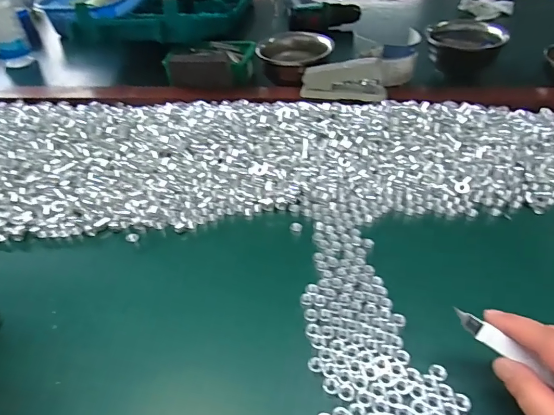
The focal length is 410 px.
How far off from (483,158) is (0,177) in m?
0.587

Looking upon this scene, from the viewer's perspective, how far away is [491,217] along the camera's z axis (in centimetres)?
44.8

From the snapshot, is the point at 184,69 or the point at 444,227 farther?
the point at 184,69

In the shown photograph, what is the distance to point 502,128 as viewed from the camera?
1.700 ft

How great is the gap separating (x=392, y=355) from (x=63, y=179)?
16.49 inches

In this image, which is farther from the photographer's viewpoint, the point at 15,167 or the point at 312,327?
the point at 15,167

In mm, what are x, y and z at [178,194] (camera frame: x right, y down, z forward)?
(-118, -16, 487)

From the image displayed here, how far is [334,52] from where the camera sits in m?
0.669

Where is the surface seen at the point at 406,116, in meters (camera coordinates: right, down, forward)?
(0.163, -0.115, 0.512)

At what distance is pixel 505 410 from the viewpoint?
287mm

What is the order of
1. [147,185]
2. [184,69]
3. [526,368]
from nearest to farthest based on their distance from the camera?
[526,368] < [147,185] < [184,69]

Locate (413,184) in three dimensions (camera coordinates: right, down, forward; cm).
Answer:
(16.0, -2.7, 47.7)

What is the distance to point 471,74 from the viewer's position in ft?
2.331

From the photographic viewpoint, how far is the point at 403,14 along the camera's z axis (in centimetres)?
96.1

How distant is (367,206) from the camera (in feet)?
1.511

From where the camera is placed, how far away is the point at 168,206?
47.7cm

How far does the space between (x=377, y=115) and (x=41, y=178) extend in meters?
0.417

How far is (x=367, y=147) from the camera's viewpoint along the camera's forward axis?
1.649 feet

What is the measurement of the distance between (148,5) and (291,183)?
0.789 metres

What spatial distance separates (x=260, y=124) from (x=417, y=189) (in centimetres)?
20.8

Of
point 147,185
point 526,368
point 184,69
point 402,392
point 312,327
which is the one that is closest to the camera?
point 526,368

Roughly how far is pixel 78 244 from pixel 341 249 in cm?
29.6

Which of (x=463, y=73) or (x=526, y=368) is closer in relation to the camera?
(x=526, y=368)
